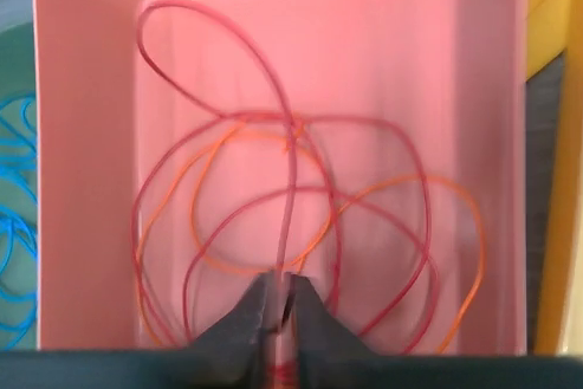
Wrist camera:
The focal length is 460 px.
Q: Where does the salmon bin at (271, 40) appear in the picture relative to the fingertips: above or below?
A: above
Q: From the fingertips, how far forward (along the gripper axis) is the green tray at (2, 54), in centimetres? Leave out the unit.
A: 13.4
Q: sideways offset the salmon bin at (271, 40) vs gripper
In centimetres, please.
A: left: 0.7
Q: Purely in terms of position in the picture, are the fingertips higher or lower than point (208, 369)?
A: higher
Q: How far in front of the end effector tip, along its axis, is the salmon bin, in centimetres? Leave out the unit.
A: 11.8
